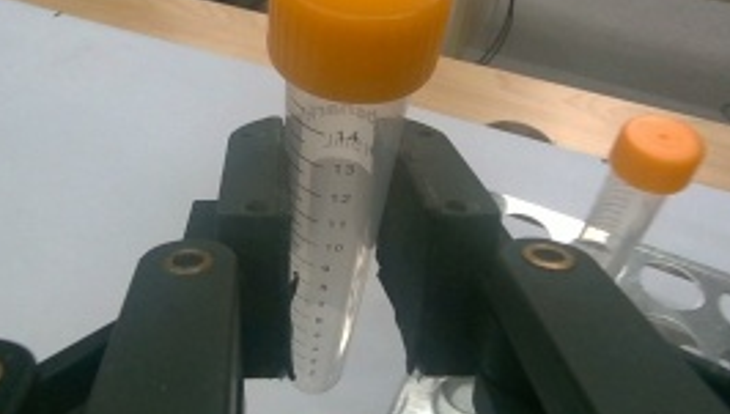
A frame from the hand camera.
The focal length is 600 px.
A straight line from the tube at (336,217) to the point at (212,256) would be 17 millimeters long.
Of the point at (723,20) and the tube at (336,217), the camera is closer to the tube at (336,217).
The 3D distance between the point at (281,300) and the point at (39,398) comes to 31 millimeters.
Given the point at (20,286) and the point at (39,398), the farther one from the lens is the point at (20,286).
